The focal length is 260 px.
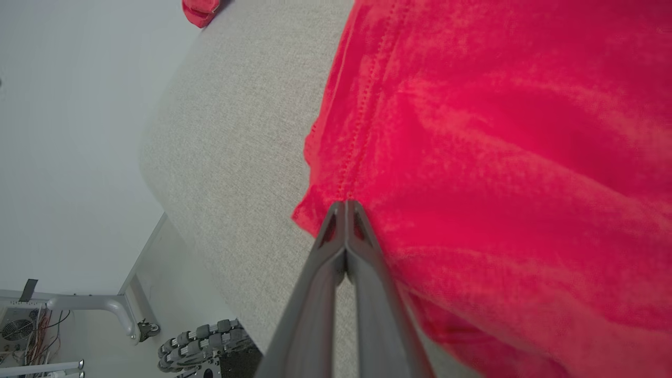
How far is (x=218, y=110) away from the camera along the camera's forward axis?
0.917 ft

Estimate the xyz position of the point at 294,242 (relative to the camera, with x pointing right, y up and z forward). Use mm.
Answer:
(-27, -36, 173)

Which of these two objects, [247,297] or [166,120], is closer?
[247,297]

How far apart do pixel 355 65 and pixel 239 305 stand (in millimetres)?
185

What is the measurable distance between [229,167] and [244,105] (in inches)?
2.54

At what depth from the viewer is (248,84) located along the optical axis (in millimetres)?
263

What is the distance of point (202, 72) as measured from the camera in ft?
1.11

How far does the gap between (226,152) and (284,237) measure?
11.9 cm

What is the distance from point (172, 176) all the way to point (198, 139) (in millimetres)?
56

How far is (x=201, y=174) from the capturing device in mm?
262

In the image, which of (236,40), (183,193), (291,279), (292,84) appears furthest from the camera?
(236,40)

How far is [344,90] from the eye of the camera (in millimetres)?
151

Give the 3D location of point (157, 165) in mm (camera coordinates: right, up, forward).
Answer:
(-229, 30, 330)

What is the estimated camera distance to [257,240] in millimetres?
194

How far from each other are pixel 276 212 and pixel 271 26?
0.22 metres

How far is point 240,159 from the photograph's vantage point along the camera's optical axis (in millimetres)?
230

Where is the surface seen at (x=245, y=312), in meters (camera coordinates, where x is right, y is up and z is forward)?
(-0.065, -0.091, 0.188)

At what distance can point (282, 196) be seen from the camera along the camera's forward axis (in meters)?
0.19

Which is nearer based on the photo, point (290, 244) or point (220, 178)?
point (290, 244)

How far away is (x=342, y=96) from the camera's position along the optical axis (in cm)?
14.9

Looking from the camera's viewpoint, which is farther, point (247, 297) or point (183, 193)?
point (183, 193)

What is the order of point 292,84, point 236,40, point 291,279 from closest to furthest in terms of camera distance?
point 291,279, point 292,84, point 236,40

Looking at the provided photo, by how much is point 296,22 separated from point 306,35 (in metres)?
0.04
